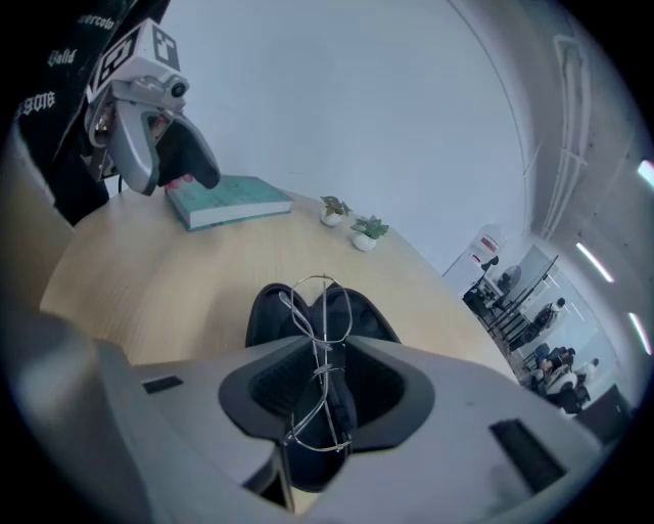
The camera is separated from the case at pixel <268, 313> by 5.5 inches.
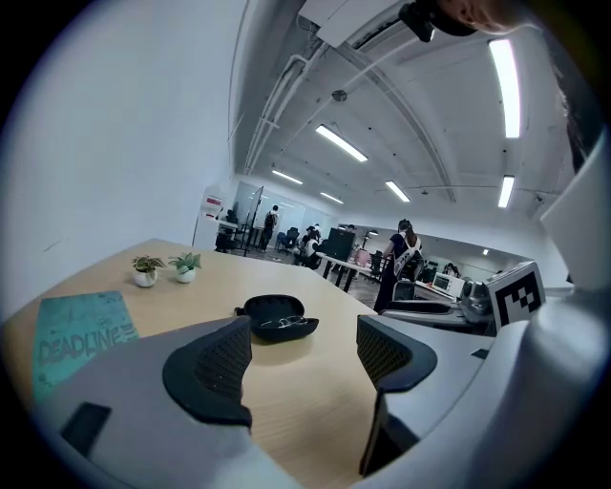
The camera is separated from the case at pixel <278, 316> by 13.8 inches.
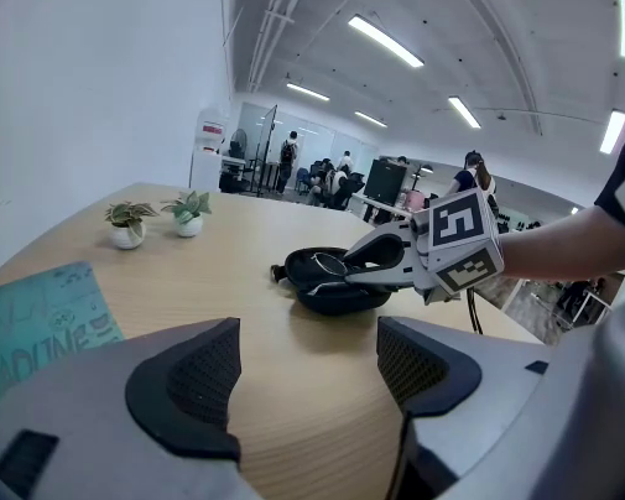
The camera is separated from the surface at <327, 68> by 135.5 inches.
